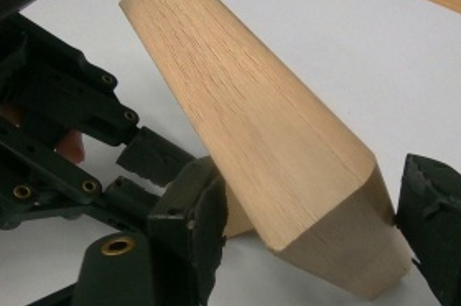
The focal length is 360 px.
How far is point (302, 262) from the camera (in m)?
0.083
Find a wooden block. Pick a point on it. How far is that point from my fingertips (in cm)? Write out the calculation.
Where the fingertips would meet: pixel (305, 193), depth ≈ 11.2 cm
Wooden block: pixel (298, 166), depth ≈ 7.8 cm
Forward = object depth - fingertip depth = 7.8 - 11.2 = -3.4 cm
Right of the fingertips ≈ -0.4 cm
Down from the fingertips ≈ -0.8 cm
Total distance = √(forward² + right² + down²) = √((-3.4)² + (-0.4)² + (-0.8)²) = 3.5 cm
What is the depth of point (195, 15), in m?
0.115
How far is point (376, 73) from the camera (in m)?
0.275
